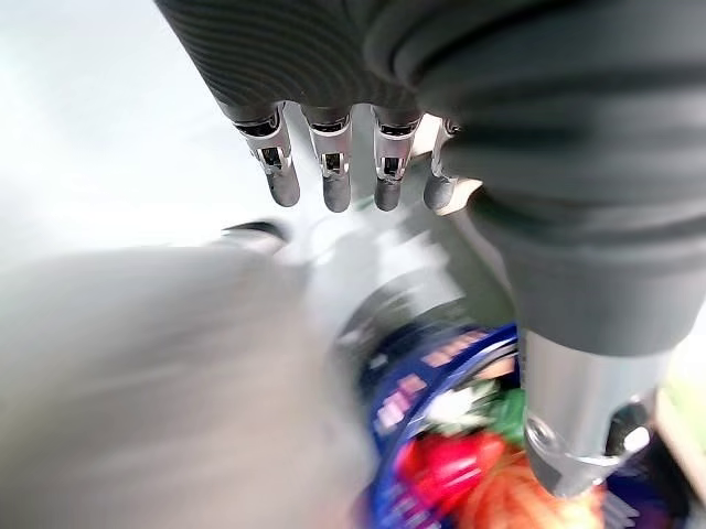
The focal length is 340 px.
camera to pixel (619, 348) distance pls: 6.9 cm.
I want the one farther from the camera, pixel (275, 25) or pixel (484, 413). Pixel (484, 413).
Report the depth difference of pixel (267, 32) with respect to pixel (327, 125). -7.0 cm.
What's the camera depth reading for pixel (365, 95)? 7.8 cm.
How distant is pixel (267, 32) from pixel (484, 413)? 57.0 cm.
